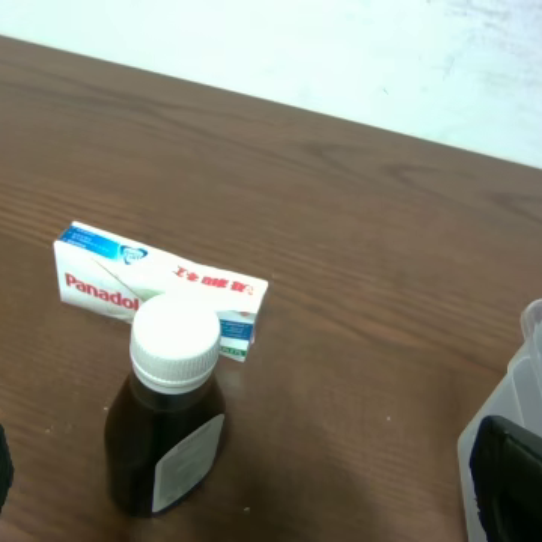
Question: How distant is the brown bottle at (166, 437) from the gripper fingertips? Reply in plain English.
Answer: It measures 0.091 m.

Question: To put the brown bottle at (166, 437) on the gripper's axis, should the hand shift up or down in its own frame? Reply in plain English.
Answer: You'd move down.

